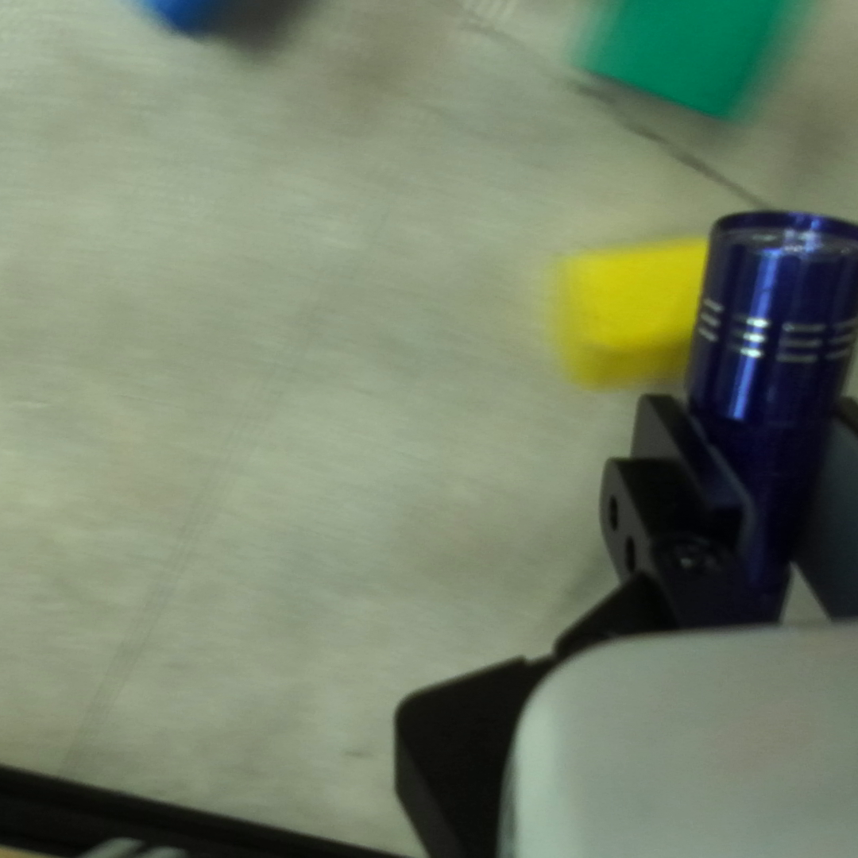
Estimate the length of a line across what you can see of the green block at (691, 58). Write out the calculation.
Physical size ~ 4.6 cm
Opposite edges: (583, 58), (771, 58)
Size in the image = 771 - 583 = 188 px
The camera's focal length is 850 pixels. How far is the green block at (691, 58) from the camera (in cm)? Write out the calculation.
Distance = focal length * physical size / size in the image = 850 * 4.6 / 188 = 20.8 cm
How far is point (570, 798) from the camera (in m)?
0.068
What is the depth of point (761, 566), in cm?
15.9
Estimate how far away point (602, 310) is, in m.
0.228
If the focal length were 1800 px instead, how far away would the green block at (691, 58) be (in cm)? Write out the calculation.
Distance = focal length * physical size / size in the image = 1800 * 4.6 / 188 = 44.0 cm
